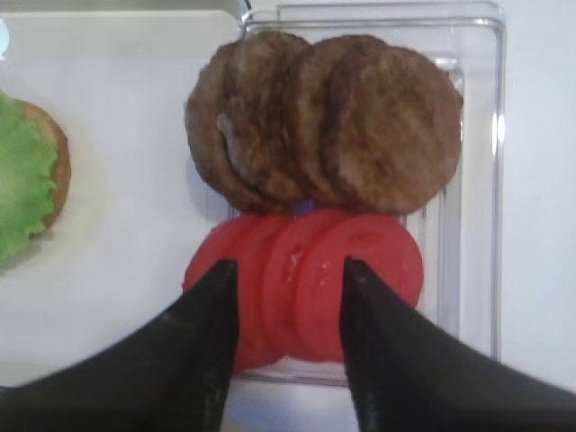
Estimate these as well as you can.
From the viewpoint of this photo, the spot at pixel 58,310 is 28.3cm away.
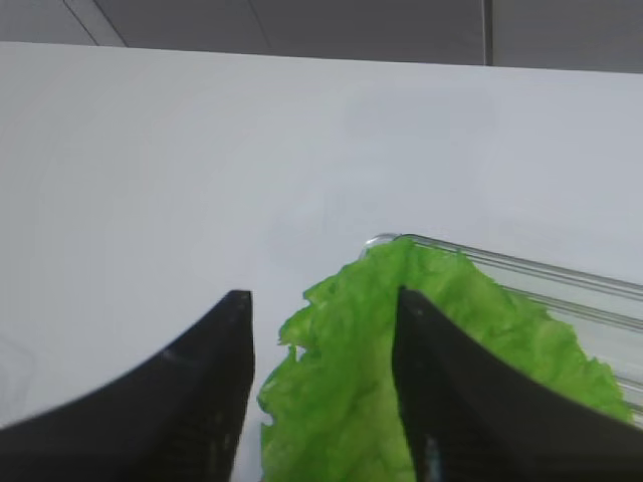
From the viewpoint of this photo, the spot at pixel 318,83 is 36.8cm away.
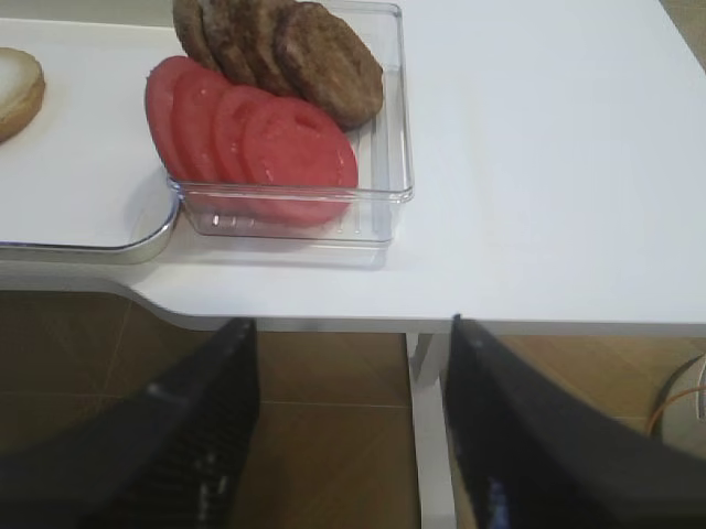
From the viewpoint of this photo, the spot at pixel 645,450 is 6.6cm away.
